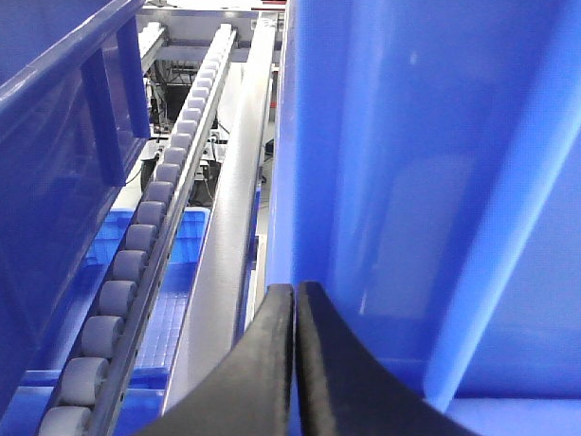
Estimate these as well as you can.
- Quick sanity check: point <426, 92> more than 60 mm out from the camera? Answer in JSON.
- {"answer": true}
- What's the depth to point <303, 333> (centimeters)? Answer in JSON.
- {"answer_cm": 9.6}
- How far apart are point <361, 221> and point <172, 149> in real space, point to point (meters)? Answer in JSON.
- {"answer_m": 0.493}
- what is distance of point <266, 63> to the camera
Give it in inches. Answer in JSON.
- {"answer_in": 29.4}
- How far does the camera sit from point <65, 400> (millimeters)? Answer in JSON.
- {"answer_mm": 324}
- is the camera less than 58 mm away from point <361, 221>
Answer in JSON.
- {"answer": false}
